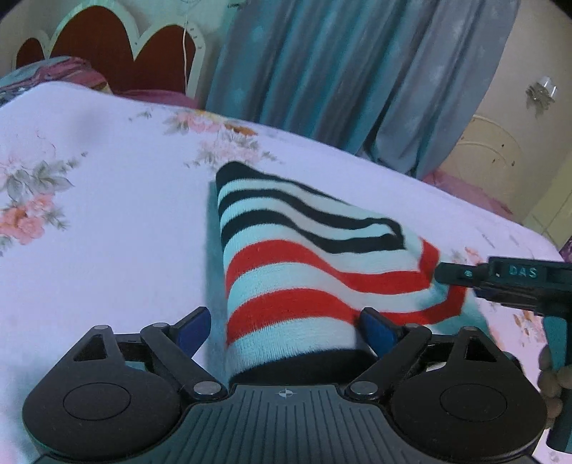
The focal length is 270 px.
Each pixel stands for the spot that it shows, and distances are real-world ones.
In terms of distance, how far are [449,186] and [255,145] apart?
1.73 metres

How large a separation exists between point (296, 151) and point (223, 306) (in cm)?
27.7

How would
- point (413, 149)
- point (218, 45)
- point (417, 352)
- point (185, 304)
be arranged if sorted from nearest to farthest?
point (417, 352), point (185, 304), point (218, 45), point (413, 149)

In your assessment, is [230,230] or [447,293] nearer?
[230,230]

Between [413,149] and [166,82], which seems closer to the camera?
[166,82]

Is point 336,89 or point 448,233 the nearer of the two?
point 448,233

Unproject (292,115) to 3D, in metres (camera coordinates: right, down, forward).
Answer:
(0.029, -0.700, 1.305)

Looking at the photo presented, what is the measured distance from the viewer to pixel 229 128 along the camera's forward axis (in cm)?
34.3

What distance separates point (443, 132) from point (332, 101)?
0.73m

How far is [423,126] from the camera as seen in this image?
1.35 meters

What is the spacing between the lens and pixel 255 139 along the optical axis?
346 mm

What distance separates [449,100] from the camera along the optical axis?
1193 millimetres

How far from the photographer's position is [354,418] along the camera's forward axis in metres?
0.05

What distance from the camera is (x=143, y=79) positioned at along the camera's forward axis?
107.5 cm

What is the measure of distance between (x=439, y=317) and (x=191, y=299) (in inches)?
7.22

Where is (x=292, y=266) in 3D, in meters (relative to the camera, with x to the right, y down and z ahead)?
(0.003, 0.011, 0.141)

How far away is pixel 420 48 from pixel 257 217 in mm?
1538

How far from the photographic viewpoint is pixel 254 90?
1203 millimetres

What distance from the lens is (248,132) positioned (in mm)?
353

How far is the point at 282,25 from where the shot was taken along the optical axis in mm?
997

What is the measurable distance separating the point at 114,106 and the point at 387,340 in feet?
1.37

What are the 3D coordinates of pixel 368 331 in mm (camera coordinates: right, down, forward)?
(39, 41, 120)

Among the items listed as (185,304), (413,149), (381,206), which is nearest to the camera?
(185,304)
